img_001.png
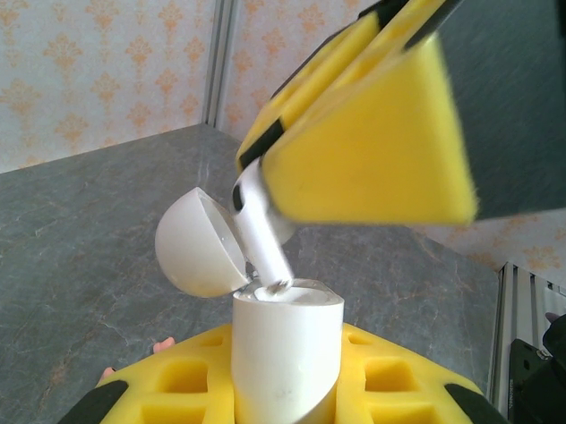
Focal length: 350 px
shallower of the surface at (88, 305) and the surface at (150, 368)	the surface at (150, 368)
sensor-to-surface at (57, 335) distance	33.9cm
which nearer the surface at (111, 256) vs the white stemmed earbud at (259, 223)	the white stemmed earbud at (259, 223)
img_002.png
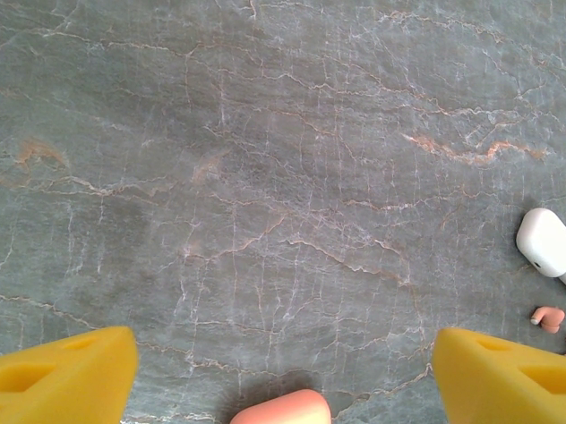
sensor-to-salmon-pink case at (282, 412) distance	18.4cm
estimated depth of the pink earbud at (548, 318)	30.6cm
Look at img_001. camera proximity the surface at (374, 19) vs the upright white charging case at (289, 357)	the upright white charging case at (289, 357)
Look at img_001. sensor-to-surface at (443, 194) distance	6.4cm
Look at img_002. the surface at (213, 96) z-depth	19.1cm
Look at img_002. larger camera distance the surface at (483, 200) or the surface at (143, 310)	the surface at (483, 200)
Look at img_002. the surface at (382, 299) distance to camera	23.6cm
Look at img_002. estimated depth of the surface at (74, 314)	15.9cm
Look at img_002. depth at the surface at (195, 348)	18.2cm
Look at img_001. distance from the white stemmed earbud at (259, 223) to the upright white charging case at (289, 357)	2.6cm
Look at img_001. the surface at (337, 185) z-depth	6.9cm
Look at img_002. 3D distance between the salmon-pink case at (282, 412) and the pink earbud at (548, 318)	26.2cm
